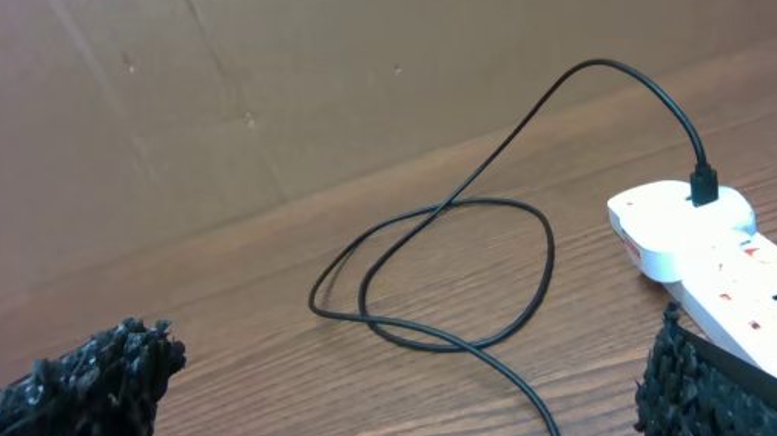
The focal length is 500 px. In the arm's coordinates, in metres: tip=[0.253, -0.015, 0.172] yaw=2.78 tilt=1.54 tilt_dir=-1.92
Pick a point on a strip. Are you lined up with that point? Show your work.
Strip: pixel (762, 282)
Going straight down, the gripper lands: below the image
Error right in the image ~ 0.148 m
Error up in the image ~ 0.147 m
Image right, in the arm's axes = (cos(yaw), sin(yaw)) = (cos(2.78), sin(2.78)) = (-0.935, 0.354)
Image up, in the arm's axes = (-sin(yaw), cos(yaw)) = (-0.354, -0.935)
Move = error right * image right + error up * image up = 0.148 * (-0.935, 0.354) + 0.147 * (-0.354, -0.935) = (-0.190, -0.085) m
New position = tip + move = (0.253, -0.015) + (-0.190, -0.085) = (0.063, -0.100) m
Distance to move = sqrt((-0.190)**2 + (-0.085)**2) = 0.208 m
Lined up (within 0.02 m)? 0.208 >= 0.02, so no
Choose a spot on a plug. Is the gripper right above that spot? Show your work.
Plug: pixel (703, 184)
Going straight down, the gripper lands: below the image
Error right in the image ~ 0.140 m
Error up in the image ~ 0.188 m
Image right, in the arm's axes = (cos(yaw), sin(yaw)) = (cos(2.78), sin(2.78)) = (-0.935, 0.354)
Image up, in the arm's axes = (-sin(yaw), cos(yaw)) = (-0.354, -0.935)
Move = error right * image right + error up * image up = 0.140 * (-0.935, 0.354) + 0.188 * (-0.354, -0.935) = (-0.197, -0.126) m
New position = tip + move = (0.253, -0.015) + (-0.197, -0.126) = (0.056, -0.141) m
Distance to move = sqrt((-0.197)**2 + (-0.126)**2) = 0.234 m
Lined up (within 0.02 m)? 0.234 >= 0.02, so no
